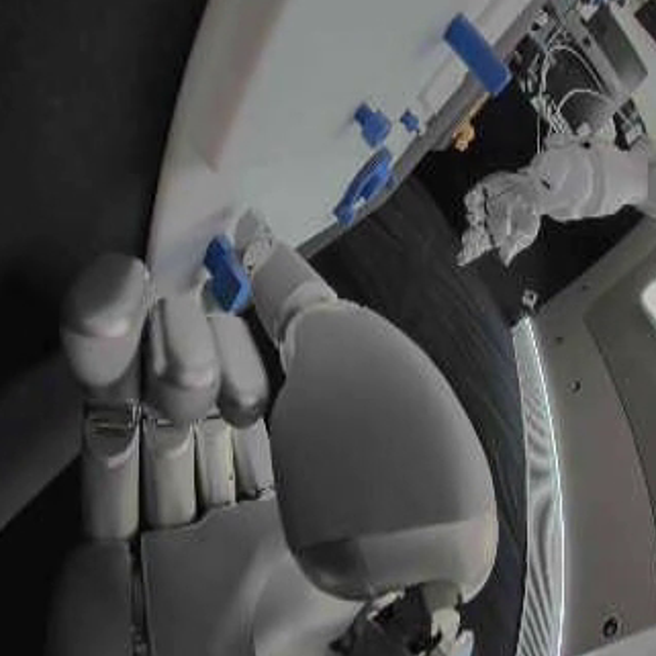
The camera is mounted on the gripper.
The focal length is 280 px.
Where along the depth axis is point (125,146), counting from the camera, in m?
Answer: ~0.052 m.
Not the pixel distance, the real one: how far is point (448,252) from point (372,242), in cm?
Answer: ~113.8 cm.
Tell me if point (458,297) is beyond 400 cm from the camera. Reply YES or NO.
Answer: NO.
